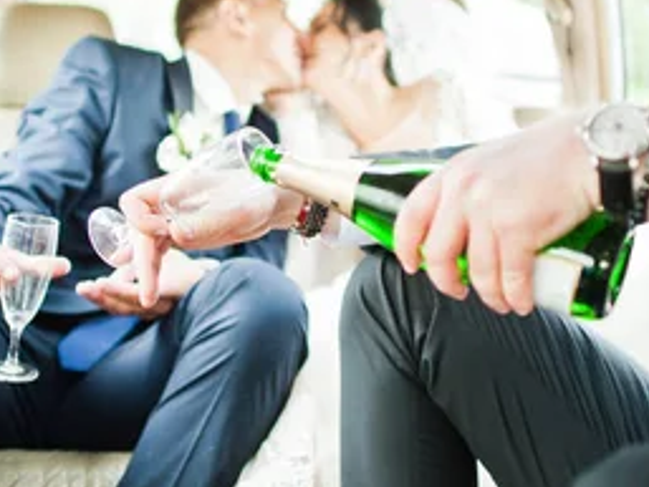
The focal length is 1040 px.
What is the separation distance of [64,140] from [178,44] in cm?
61

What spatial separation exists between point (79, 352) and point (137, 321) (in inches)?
5.1

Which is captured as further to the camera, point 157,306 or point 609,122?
point 157,306

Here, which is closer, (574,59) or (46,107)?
(46,107)

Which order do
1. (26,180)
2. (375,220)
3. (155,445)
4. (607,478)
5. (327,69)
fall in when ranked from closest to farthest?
1. (607,478)
2. (375,220)
3. (155,445)
4. (26,180)
5. (327,69)

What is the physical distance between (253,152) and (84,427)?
80cm

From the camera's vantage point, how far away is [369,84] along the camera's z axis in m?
3.15

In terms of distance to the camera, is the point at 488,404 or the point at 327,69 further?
the point at 327,69

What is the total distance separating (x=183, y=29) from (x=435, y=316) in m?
1.62

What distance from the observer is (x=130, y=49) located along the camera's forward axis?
2.56 meters

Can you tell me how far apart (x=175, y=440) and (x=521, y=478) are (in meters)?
0.63

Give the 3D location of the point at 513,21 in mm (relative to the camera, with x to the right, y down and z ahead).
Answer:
(657, -772, 3566)

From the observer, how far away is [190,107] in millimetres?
2512

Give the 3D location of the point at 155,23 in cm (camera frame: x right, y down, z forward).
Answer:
(-54, -71, 330)

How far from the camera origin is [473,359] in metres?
1.39

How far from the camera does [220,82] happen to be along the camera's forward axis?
2612mm

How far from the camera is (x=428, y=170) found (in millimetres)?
1157

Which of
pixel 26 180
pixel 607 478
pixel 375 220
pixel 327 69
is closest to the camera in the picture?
pixel 607 478

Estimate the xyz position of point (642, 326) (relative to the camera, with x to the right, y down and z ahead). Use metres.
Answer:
(0.72, 0.19, 2.36)

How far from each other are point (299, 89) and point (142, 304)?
1.28 m

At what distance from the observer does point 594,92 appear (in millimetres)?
3399

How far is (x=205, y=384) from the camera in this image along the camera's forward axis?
6.04ft

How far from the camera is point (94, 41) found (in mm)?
2552
